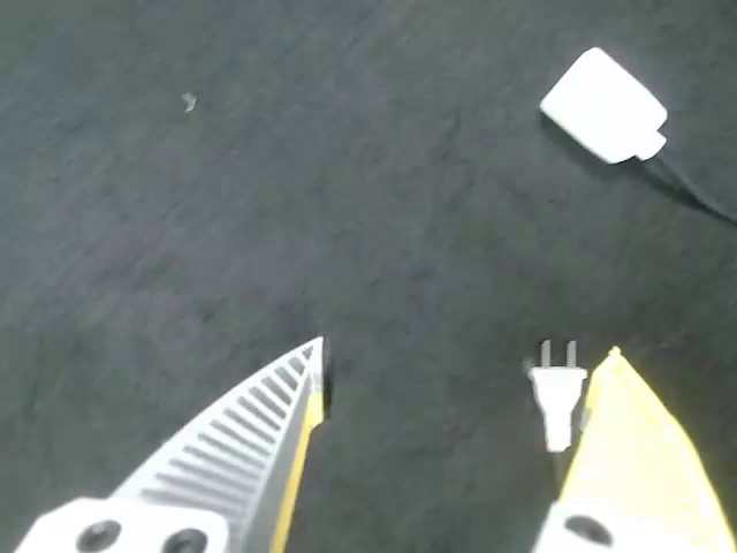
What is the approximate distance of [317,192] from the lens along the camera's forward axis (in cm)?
26.5

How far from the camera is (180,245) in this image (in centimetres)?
26.7

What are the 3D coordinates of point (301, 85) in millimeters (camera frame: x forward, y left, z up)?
(264, 28, 93)

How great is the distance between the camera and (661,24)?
0.856ft

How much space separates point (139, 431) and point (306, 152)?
166mm

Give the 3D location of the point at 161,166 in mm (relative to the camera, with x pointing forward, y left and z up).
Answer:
(266, 99, 52)

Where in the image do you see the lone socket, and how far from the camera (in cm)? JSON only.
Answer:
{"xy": [603, 106], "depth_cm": 24.7}

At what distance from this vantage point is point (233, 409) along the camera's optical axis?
0.10m

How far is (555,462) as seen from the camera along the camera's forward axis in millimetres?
267

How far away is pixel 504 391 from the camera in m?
0.27

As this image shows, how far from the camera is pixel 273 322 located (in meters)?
0.27

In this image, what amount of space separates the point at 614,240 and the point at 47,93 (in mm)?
295

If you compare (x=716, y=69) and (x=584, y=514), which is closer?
(x=584, y=514)

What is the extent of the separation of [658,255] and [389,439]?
164 mm

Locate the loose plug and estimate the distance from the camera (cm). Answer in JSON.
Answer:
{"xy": [557, 392], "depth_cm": 26.3}

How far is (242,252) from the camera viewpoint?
267 mm

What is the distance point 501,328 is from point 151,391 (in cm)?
18.1

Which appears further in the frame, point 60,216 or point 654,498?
point 60,216
